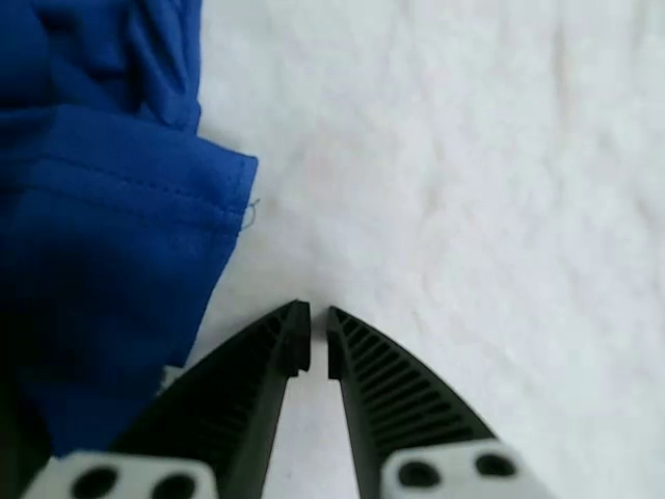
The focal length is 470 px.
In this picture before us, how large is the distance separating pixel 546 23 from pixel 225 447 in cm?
11.0

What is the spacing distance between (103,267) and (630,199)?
122mm

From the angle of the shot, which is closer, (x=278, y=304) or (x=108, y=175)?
(x=108, y=175)

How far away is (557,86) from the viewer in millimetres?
108

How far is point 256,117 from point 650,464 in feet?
0.46

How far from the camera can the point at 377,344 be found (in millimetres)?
107

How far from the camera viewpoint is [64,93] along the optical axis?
9.6 cm

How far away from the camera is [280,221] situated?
0.380ft

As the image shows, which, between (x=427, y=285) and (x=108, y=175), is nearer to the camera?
(x=108, y=175)

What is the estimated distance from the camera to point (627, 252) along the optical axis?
0.12m

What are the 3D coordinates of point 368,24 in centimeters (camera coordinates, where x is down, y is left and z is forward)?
(-5.0, -0.8, 10.6)

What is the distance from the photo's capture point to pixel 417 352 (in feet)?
0.41

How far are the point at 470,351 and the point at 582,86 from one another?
0.227ft

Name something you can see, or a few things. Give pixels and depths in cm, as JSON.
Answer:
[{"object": "blue shirt", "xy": [92, 228], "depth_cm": 9.4}]

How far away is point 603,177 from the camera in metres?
0.11

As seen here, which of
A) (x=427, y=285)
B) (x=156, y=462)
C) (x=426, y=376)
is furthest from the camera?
(x=427, y=285)

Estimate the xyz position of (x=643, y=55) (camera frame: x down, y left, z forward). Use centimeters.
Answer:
(-4.4, -7.0, 10.5)

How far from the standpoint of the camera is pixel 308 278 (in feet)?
0.39
